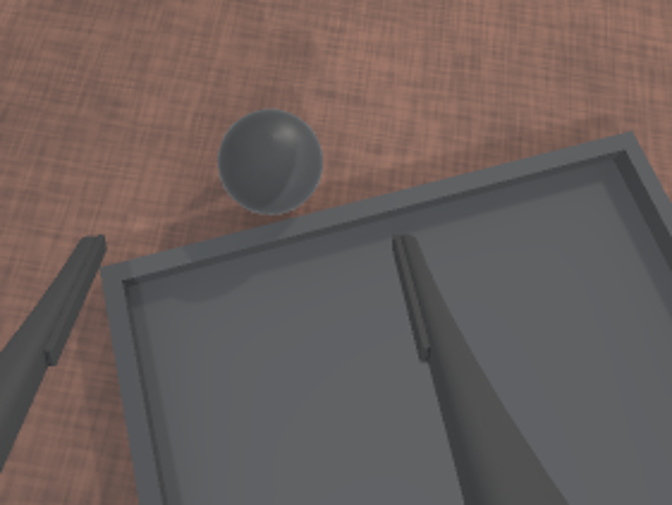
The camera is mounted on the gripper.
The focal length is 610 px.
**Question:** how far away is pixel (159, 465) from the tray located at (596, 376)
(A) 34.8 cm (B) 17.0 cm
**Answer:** B

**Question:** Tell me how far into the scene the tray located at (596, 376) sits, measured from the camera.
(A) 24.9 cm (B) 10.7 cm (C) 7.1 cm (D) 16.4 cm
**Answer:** A

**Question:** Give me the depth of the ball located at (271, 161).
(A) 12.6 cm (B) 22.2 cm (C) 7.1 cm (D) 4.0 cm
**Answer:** B

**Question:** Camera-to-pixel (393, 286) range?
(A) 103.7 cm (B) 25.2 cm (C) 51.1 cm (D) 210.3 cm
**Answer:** B

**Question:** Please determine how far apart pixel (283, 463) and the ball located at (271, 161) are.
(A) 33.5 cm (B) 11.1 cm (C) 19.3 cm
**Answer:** B

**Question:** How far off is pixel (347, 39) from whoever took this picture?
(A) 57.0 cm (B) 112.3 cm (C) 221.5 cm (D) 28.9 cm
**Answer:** D

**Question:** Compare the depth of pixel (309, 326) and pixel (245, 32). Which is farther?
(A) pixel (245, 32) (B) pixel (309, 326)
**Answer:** A

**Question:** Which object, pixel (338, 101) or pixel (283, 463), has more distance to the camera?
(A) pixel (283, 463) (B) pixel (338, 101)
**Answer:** B

